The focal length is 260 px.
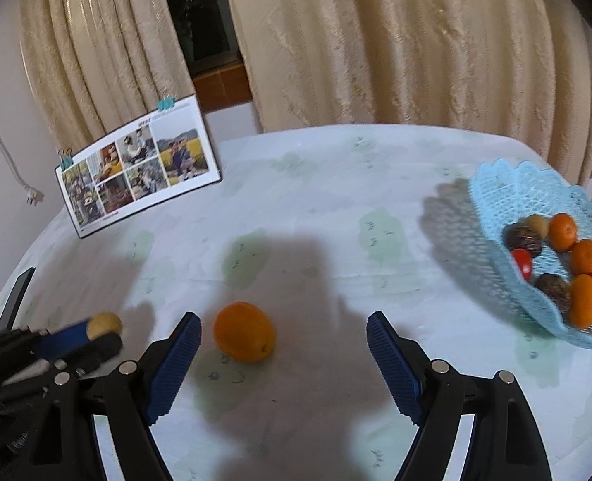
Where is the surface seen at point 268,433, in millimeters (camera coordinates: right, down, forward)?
(-14, 110, 114)

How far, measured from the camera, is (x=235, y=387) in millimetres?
138

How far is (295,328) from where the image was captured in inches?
6.55

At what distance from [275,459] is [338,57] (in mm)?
610

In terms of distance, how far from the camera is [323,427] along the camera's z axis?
11.3cm

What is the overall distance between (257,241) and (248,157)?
0.711 ft

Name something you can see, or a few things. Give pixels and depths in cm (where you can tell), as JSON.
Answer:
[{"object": "light blue lattice basket", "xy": [491, 226]}, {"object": "orange", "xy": [244, 337], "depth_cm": 14.0}]

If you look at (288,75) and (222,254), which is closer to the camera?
(222,254)

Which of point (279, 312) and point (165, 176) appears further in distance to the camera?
point (165, 176)

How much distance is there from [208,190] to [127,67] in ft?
1.569

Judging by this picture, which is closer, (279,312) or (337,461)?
(337,461)

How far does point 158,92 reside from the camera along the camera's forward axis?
0.511 m

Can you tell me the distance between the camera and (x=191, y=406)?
0.425 feet

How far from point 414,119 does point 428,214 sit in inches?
20.80

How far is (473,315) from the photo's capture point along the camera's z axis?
14.2 cm

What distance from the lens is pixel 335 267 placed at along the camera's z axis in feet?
0.663

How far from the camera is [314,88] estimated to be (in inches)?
21.24

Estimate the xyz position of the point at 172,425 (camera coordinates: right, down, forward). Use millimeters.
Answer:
(-79, 120, 118)
